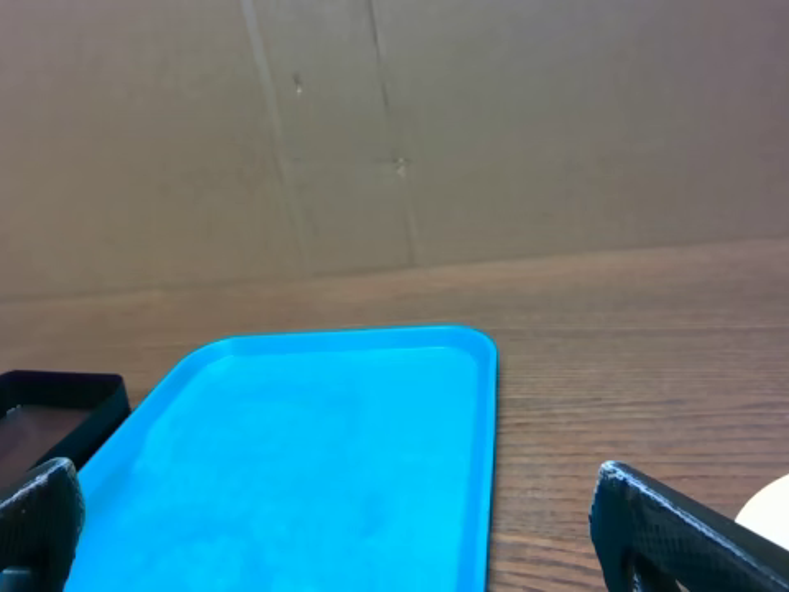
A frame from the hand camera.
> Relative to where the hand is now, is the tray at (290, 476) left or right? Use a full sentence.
In this image, the tray at (290, 476) sits on the gripper's left.
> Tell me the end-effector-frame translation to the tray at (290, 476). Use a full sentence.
Measured from the fingertips in gripper coordinates, the tray at (290, 476) lies 3.1 cm to the left, 19.2 cm down and 20.7 cm forward.
